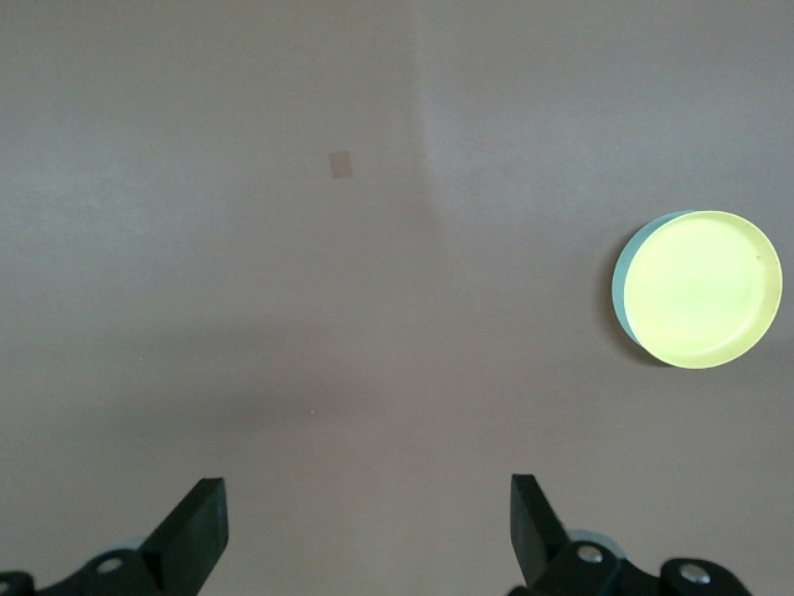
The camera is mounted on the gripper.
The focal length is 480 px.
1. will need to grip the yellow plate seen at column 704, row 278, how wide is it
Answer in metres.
0.182 metres
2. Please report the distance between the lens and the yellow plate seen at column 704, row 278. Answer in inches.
22.7 inches
